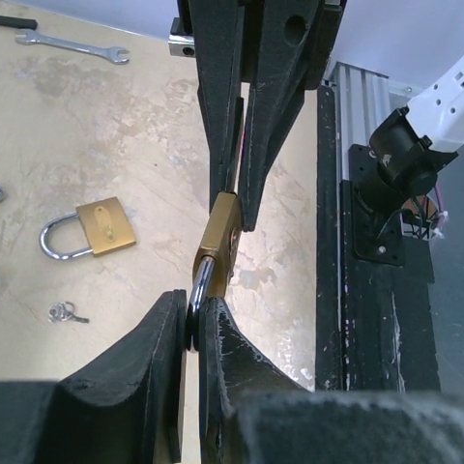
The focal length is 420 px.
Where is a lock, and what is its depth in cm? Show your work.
Position in the image: (101, 217)
Opposite edges: (41, 245), (127, 219)
Span in the image = √((127 - 41)² + (245 - 219)²) = 90 px
Physical span ≈ 10.0 cm
Distance from the camera = focal length × physical span / span in the image = 420 × 10.0 / 90 = 46.7 cm
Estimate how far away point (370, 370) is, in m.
0.47
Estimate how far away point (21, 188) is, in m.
0.51
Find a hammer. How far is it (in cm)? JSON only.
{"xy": [27, 24], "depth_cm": 64.2}
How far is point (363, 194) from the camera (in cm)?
57.5
